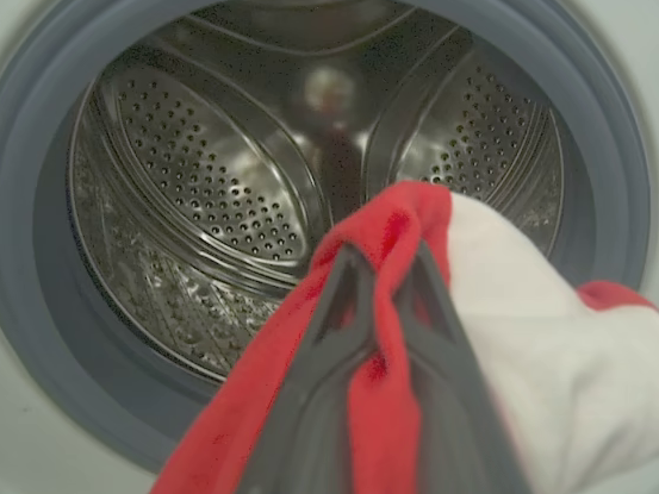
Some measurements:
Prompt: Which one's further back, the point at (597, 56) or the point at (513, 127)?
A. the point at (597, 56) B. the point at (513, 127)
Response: B.

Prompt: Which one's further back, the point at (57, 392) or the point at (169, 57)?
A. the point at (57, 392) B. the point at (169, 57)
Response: B.

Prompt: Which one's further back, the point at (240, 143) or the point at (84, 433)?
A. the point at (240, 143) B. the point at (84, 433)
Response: A.

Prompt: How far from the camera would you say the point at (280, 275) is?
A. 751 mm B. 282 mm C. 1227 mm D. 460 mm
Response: A.

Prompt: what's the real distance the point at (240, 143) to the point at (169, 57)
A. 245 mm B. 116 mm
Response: B.

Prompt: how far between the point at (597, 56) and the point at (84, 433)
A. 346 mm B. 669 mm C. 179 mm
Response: A.

